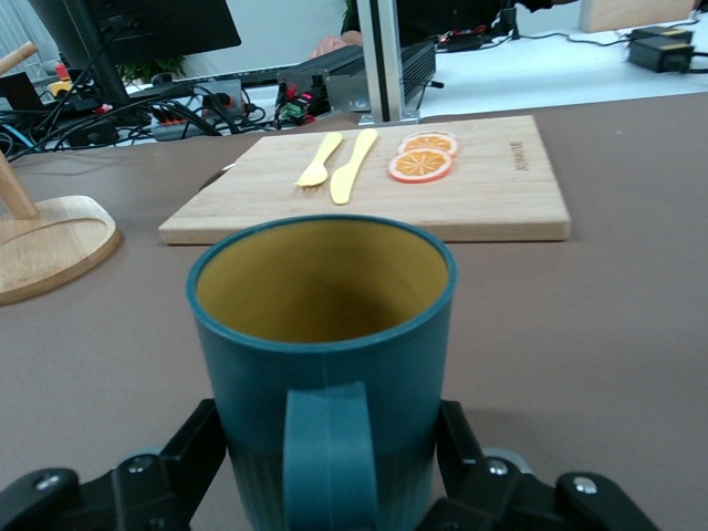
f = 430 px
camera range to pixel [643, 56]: 650 millimeters
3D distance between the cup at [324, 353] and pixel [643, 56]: 791 millimeters
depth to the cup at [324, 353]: 93 millimeters
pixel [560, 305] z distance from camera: 242 millimeters
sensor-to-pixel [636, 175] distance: 356 millimeters
